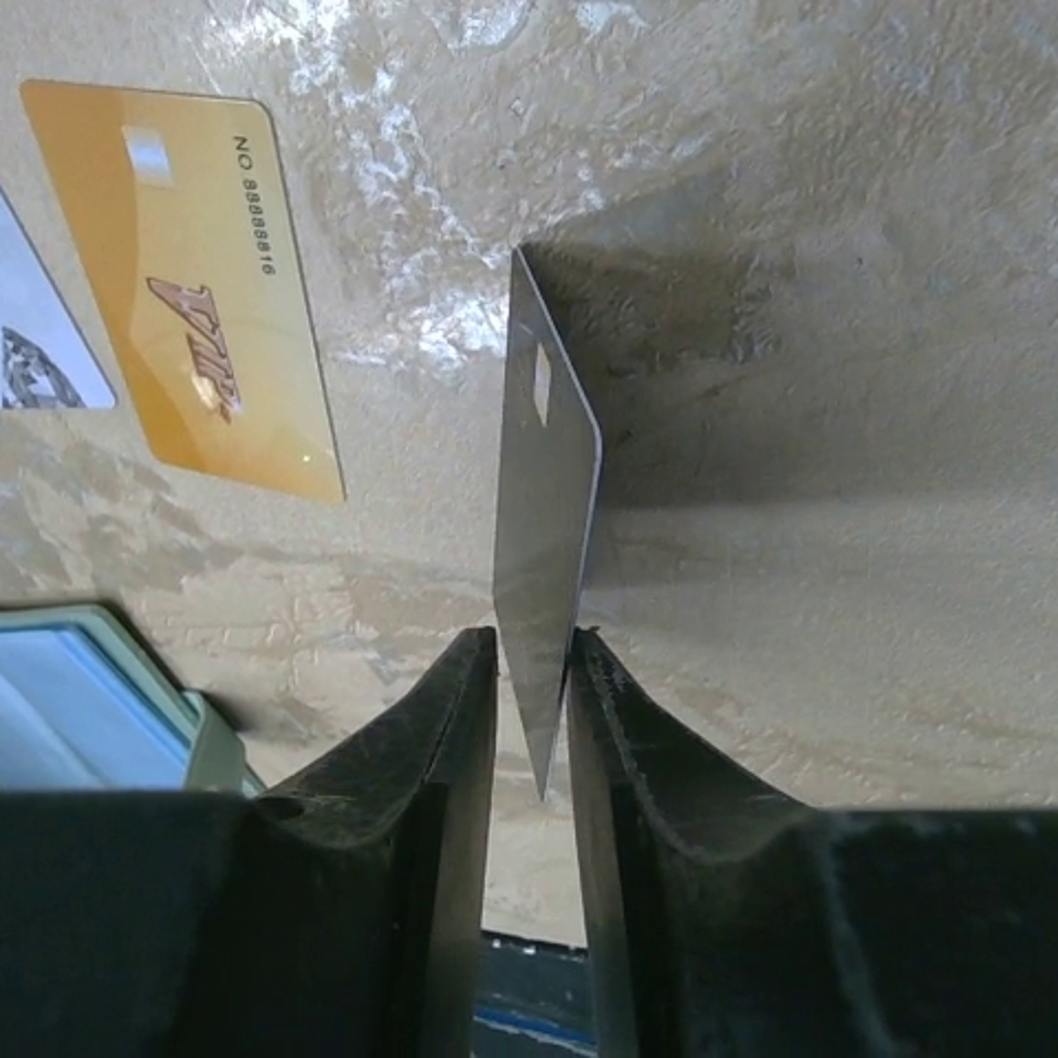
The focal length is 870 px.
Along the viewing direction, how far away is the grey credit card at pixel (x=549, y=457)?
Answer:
14.6 cm
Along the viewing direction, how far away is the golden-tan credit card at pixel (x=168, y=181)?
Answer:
15.9 cm
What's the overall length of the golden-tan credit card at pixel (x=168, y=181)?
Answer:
8.4 cm
